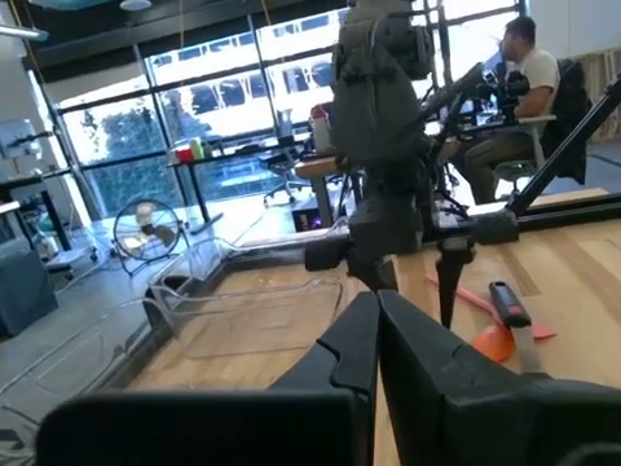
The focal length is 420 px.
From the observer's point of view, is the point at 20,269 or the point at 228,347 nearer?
the point at 228,347

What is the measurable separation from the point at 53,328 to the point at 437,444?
3.43 metres

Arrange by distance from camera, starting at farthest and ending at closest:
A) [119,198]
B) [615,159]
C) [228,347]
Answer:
[119,198], [615,159], [228,347]

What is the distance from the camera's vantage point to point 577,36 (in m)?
3.63

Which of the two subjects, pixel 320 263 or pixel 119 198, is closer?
pixel 320 263

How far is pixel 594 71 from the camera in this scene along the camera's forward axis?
367.5cm

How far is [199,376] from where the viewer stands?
48.3cm

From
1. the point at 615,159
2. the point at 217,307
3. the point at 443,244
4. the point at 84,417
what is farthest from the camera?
the point at 615,159

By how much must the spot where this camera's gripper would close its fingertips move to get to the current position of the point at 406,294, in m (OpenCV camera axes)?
(0.113, 0.063, 0.449)

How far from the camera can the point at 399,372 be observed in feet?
0.26

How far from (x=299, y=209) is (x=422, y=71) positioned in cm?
239.3

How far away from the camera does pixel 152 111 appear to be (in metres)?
4.43

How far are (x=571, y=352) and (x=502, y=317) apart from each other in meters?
0.08

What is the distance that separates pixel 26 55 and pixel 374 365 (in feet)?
18.25

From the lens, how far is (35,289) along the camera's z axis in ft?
10.48

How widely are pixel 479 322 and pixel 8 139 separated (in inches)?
173.70

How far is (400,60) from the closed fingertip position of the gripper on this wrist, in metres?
0.26

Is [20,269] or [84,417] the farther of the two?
[20,269]

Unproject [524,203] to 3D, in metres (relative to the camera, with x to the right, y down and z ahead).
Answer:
(0.351, -0.048, 0.664)

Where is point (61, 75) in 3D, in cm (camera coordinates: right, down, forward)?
(-256.6, -162.4, 449.8)

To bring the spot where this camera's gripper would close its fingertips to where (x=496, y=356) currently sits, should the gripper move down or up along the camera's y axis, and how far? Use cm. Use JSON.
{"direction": "down", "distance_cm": 9.9}

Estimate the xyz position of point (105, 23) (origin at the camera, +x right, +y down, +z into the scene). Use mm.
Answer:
(-2016, -2062, 4269)

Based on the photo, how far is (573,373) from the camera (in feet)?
1.14

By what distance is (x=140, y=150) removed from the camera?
456.4cm

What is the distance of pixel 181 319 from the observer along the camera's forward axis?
609 millimetres

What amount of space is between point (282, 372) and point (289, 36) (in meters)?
4.03

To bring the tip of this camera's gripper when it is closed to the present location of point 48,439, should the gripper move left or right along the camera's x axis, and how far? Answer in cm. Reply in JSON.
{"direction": "left", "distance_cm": 4.0}
